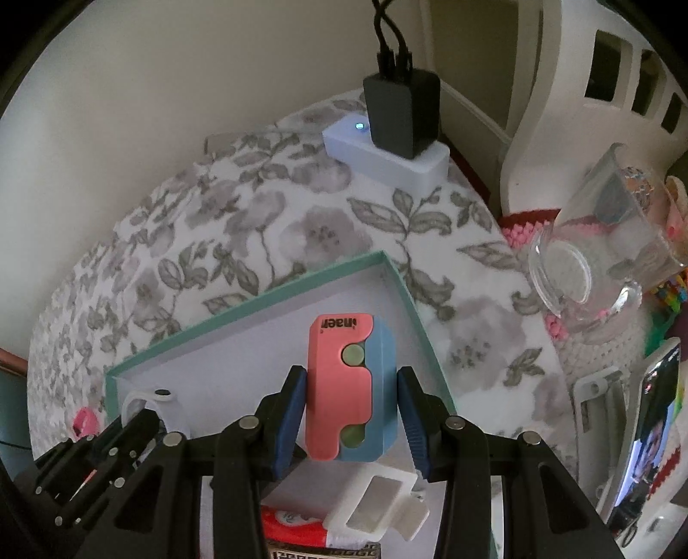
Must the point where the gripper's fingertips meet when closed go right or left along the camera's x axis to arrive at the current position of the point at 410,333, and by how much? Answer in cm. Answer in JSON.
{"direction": "right", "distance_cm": 3.6}

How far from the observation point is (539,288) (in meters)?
0.15

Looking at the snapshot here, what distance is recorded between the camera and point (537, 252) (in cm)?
16.5

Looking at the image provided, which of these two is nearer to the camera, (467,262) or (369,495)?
(369,495)

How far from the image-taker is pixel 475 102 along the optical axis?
0.22 meters

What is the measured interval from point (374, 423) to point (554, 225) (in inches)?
7.20

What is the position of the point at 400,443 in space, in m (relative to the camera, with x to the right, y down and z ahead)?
(0.031, 0.084, 0.140)

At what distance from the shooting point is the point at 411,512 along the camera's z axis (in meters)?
0.10

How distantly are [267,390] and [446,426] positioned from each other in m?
0.13

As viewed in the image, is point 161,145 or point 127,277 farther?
point 161,145

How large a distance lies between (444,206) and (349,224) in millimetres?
78

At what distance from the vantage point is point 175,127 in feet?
0.89

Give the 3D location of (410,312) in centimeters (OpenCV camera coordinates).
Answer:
(3.5, 0.6, 14.7)

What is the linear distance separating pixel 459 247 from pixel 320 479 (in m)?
0.18

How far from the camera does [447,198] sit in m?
0.19

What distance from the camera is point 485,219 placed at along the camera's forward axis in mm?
180

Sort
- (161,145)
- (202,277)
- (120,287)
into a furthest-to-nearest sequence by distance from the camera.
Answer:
(161,145), (120,287), (202,277)

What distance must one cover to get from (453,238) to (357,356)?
0.12 m

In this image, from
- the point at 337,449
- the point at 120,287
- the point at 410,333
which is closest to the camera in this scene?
the point at 337,449

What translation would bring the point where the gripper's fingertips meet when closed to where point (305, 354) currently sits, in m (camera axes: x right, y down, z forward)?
(-0.029, -0.002, 0.041)

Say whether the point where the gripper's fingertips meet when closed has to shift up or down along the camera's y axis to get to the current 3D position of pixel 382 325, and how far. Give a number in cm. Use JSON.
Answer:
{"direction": "up", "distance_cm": 2.6}

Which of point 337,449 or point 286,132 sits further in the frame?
point 286,132

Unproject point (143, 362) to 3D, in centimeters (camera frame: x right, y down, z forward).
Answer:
(-18.4, 5.3, 18.2)

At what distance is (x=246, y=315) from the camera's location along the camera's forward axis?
0.17 meters

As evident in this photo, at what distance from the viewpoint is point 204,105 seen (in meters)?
0.26

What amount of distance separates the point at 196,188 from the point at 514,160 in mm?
341

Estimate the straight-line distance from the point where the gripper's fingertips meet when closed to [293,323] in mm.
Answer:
67
